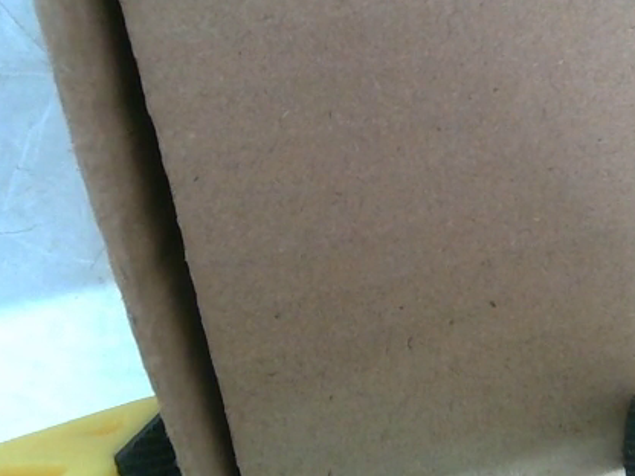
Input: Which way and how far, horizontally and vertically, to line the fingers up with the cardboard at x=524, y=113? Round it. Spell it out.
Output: Two centimetres right and five centimetres up
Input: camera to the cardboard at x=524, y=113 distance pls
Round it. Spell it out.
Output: Eight centimetres
